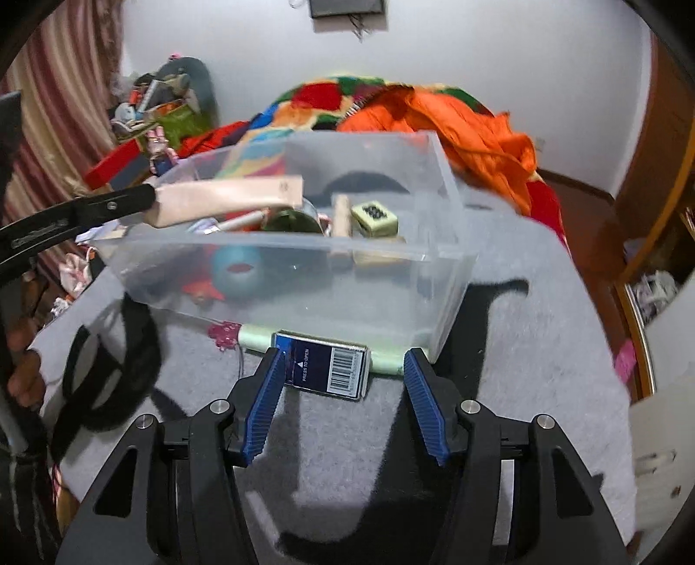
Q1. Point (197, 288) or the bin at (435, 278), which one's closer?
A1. the bin at (435, 278)

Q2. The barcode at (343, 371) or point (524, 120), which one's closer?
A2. the barcode at (343, 371)

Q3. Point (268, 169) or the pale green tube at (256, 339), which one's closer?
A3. the pale green tube at (256, 339)

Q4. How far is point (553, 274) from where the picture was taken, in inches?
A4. 6.7in

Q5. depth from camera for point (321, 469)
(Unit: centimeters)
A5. 10.6cm

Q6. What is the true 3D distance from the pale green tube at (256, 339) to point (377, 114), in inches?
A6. 17.9in

